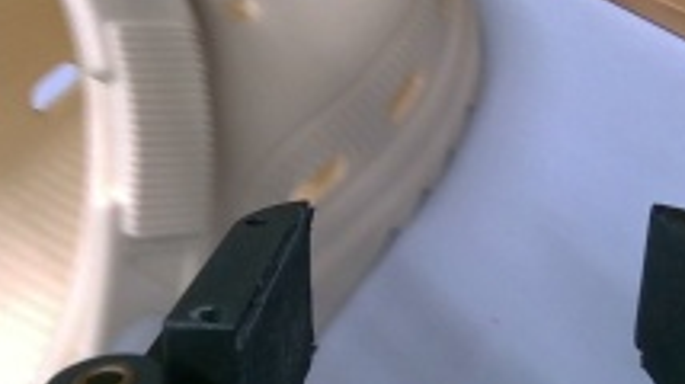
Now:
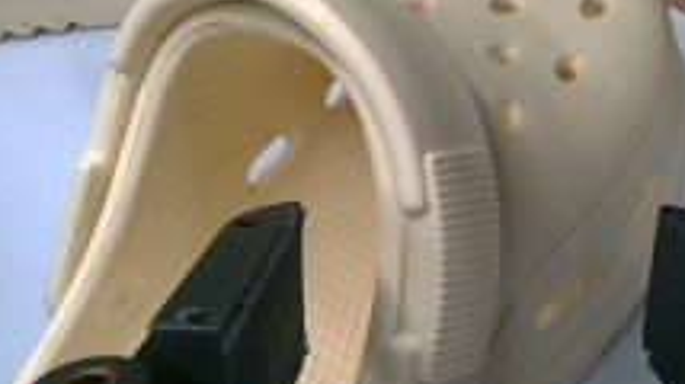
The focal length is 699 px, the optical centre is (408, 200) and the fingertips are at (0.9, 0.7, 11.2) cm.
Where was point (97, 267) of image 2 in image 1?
out of view
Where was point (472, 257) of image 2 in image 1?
[172, 121]
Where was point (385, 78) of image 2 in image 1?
out of view
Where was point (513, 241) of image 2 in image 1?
[245, 120]
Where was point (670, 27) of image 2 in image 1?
out of view
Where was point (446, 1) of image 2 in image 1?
out of view
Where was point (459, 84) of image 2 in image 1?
out of view
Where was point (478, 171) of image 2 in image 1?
[175, 43]
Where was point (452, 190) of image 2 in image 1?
[143, 57]
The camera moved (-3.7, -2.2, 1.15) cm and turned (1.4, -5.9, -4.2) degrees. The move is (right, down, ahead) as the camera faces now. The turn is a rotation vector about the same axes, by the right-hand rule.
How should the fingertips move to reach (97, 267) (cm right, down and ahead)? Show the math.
Same point in image 1: out of view, so can't triangulate
Depth ≈ 14.8 cm
Right of the camera = (x − centre x) × depth ÷ focal length = (97 − 408) × 14.8 ÷ 699 = -6.6 cm
Down from the camera = (y − centre y) × depth ÷ focal length = (267 − 200) × 14.8 ÷ 699 = 1.4 cm
From the fingertips = (right, down, depth) − fingertips = (-6.6, 1.4, 14.8) − (0.9, 0.7, 11.2) = (-7.5, 0.7, 3.6) cm
Between the fingers? no
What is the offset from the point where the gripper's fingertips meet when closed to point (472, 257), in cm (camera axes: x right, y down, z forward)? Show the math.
Same point in image 1: (172, 121)
Lens distortion: small
With the camera's turn undone = (172, 121) rotated by (-1.4, 5.9, 4.2) degrees = (256, 126)
Parallax in x = 256 − 472 = -216 px
Pixels from centre = 256 − 408 = -152 px
Depth = (focal length × move right − pixels from centre × move ahead) ÷ parallax = (699 × (-3.7) − (-152) × 1.15) ÷ (-216) = (-2586.3 − (-174.8)) ÷ (-216) = -2411.5 ÷ (-216) = 11.2 cm
Right of the camera = (x − centre x) × depth ÷ focal length = (472 − 408) × 11.2 ÷ 699 = 1.0 cm
Down from the camera = (y − centre y) × depth ÷ focal length = (257 − 200) × 11.2 ÷ 699 = 0.9 cm
From the fingertips = (right, down, depth) − fingertips = (1.0, 0.9, 11.2) − (0.9, 0.7, 11.2) = (0.1, 0.2, 0.0) cm
Between the fingers? yes
